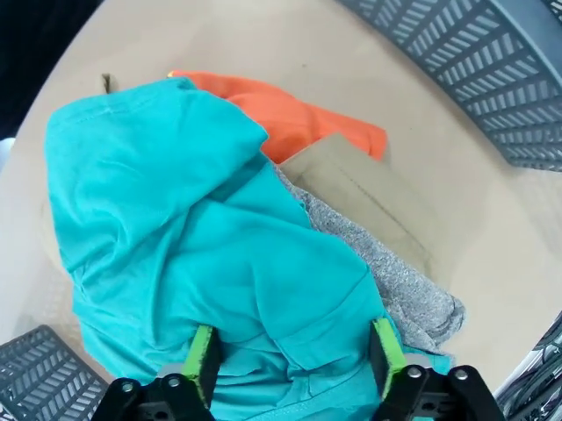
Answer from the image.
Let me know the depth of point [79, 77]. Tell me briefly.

Along the camera's viewing axis, point [79, 77] is 22.9 cm out.

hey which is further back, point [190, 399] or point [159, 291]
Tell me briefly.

As for point [190, 399] and point [159, 291], the farther away is point [159, 291].

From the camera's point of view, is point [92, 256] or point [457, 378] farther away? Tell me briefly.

Comparing point [457, 378] with point [92, 256], the object at greater depth is point [92, 256].

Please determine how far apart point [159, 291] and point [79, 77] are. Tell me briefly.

The Euclidean distance from point [159, 291] to point [79, 77] measures 23.6 cm.

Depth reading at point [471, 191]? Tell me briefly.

In this image, the depth of point [471, 191] is roughly 24.4 cm.

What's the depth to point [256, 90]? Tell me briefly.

Point [256, 90] sits 19.5 cm from the camera.

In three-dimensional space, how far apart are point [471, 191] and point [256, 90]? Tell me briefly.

Point [471, 191] and point [256, 90] are 19.7 cm apart.

